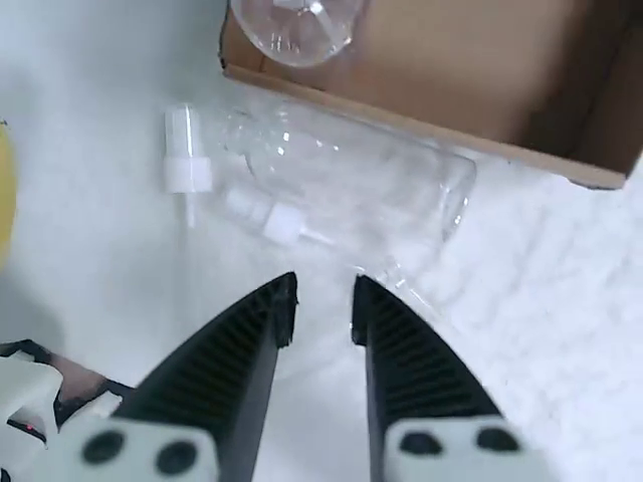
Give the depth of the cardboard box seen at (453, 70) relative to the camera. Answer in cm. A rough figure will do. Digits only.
21
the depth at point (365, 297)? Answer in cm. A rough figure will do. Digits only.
13
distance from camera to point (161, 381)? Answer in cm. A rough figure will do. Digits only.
9
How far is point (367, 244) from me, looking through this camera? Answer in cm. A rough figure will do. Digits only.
23
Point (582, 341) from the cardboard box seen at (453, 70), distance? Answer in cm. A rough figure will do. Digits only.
15
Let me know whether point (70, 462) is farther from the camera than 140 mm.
no
